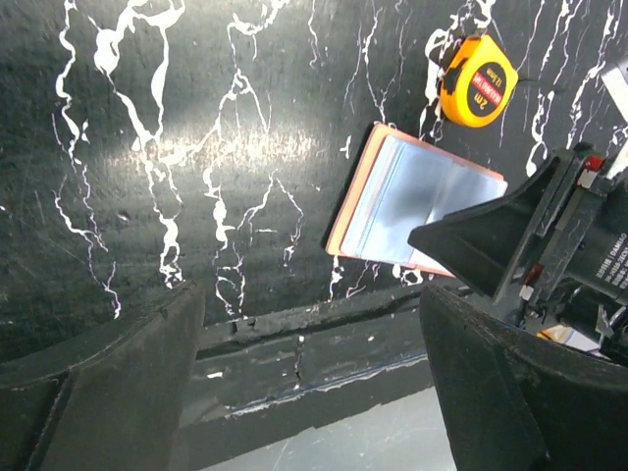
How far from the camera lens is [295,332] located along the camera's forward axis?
0.364 m

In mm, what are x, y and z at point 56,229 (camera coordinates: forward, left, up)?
(240, 147, 4)

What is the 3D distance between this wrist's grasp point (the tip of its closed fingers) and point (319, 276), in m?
0.195

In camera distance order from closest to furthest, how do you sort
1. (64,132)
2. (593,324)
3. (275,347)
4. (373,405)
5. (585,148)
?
(64,132)
(585,148)
(275,347)
(373,405)
(593,324)

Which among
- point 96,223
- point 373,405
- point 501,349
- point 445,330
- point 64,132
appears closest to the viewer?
point 501,349

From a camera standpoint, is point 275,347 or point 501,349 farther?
point 275,347

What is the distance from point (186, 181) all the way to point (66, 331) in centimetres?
12.3

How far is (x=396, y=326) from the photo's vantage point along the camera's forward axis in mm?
420

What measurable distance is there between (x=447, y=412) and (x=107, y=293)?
0.227 m

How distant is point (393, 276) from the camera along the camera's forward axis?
384 millimetres

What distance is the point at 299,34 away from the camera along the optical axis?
25.8 centimetres

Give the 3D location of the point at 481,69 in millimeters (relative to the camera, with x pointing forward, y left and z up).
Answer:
(306, -121, 120)

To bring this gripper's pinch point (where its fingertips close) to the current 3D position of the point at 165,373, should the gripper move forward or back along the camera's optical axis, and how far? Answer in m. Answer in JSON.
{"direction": "back", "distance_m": 0.035}

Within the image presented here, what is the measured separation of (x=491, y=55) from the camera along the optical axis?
0.305m

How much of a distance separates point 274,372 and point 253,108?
0.739ft

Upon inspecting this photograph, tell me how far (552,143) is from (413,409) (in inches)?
12.81

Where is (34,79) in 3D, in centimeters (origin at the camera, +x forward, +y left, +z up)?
(20.9, 13.8, 7.7)

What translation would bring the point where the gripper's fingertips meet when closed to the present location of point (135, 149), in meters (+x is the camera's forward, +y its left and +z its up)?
(0.093, 0.100, 0.068)

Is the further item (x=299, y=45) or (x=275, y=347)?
(x=275, y=347)

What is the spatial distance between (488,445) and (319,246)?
0.245 meters

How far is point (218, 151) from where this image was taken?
0.870ft

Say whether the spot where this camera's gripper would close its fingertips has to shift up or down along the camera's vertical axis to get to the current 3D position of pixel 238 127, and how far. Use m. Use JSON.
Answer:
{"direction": "up", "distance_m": 0.087}

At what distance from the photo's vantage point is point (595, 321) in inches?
19.16

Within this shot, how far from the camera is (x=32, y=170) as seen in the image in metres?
0.224

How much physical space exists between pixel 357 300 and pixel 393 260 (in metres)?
0.053

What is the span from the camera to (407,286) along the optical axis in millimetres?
399
